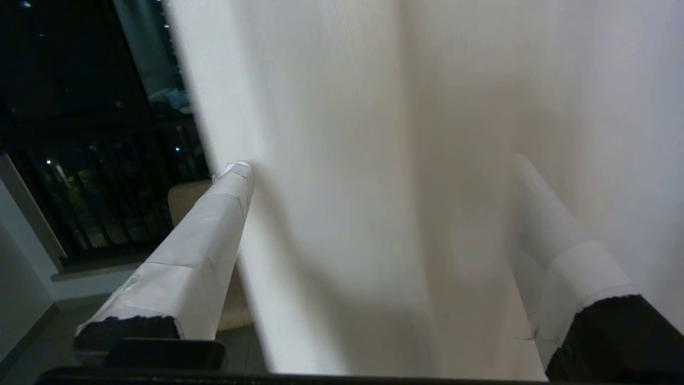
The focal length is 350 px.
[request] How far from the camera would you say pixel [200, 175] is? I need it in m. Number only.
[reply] 2.15
